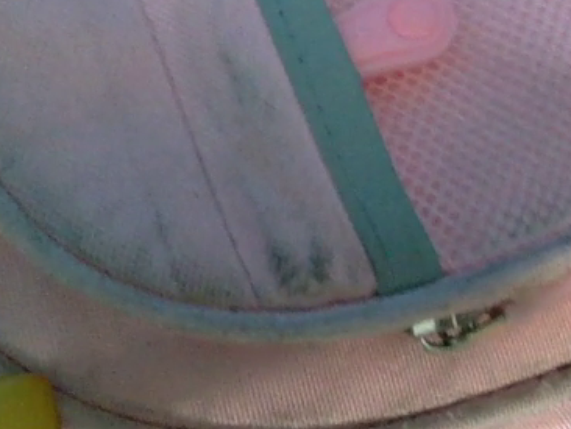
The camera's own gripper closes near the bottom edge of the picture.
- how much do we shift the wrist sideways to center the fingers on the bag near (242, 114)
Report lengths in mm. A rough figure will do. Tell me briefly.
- About 18 millimeters left.
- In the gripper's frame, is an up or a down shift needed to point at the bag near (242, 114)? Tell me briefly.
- The gripper should go up.
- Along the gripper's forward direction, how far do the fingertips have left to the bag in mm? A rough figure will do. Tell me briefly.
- Looks like 23 millimeters.
